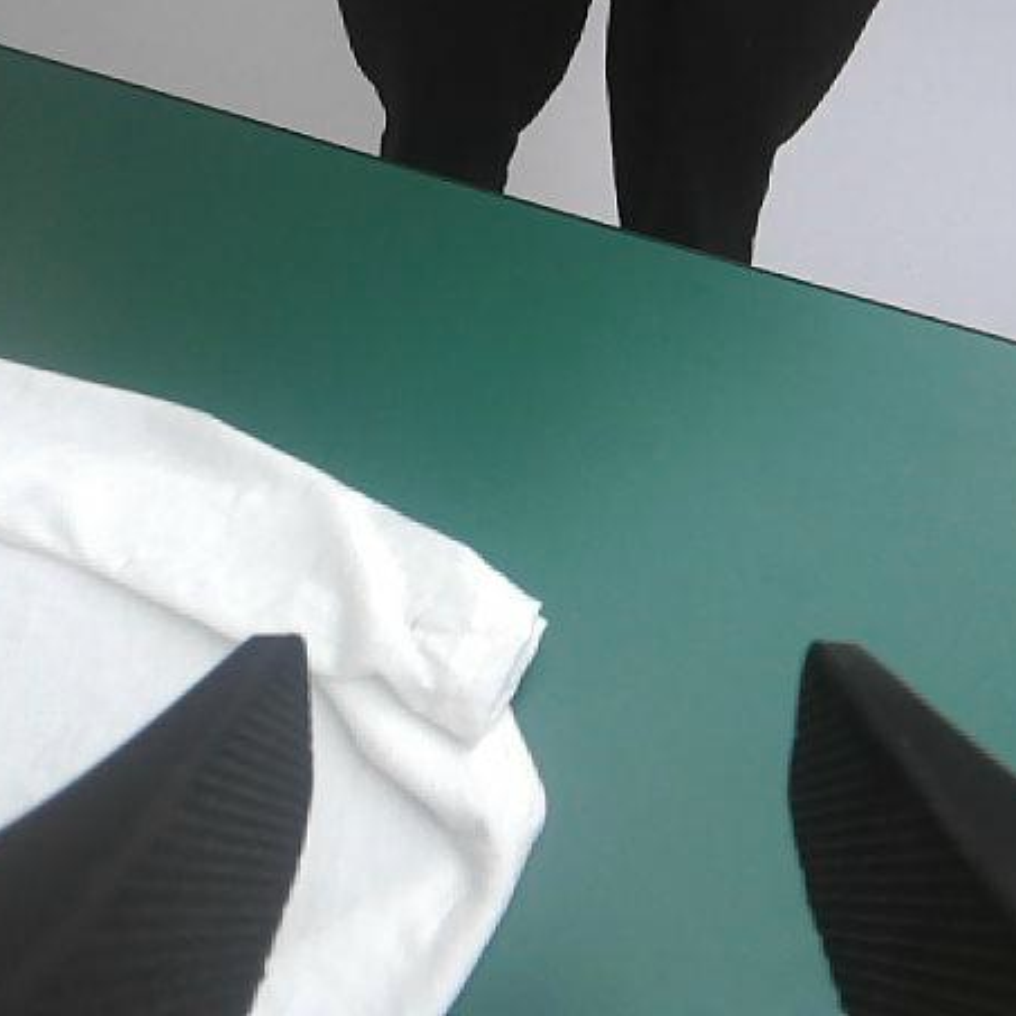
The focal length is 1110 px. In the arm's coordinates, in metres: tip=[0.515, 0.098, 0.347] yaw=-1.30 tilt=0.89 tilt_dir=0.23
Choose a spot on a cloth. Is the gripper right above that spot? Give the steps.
Cloth: at (54, 546)
Going straight down, the gripper lands at: (486, 943)
Gap right in the picture ≈ -0.156 m
Gap up in the picture ≈ 0.122 m
Picture right, in the arm's axes = (cos(yaw), sin(yaw)) = (cos(-1.30), sin(-1.30)) = (0.267, -0.964)
Picture up, in the arm's axes = (-sin(yaw), cos(yaw)) = (0.964, 0.267)
Move = gap right · picture right + gap up · picture up = -0.156 · (0.267, -0.964) + 0.122 · (0.964, 0.267) = (0.076, 0.183) m
Target = tip + move = (0.515, 0.098) + (0.076, 0.183) = (0.591, 0.281) m
Distance to move = √(0.076² + 0.183²) = 0.198 m
Lined up (within 0.02 m)? 0.198 ≥ 0.02, so no
